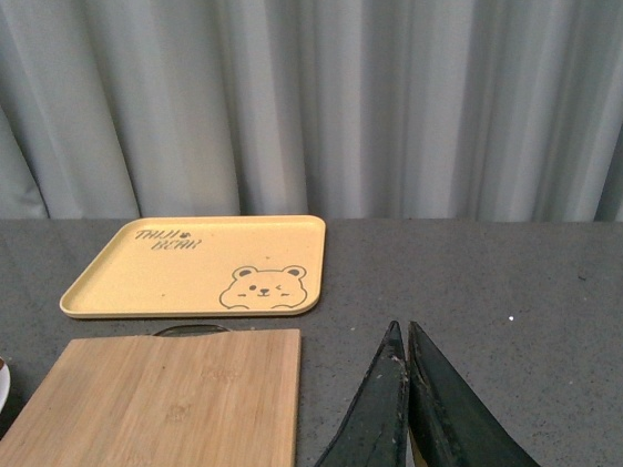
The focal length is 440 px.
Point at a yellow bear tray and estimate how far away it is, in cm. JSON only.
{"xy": [247, 264], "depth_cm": 61.1}
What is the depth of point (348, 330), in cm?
49.3
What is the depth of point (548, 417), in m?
0.390
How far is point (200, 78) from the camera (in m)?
0.608
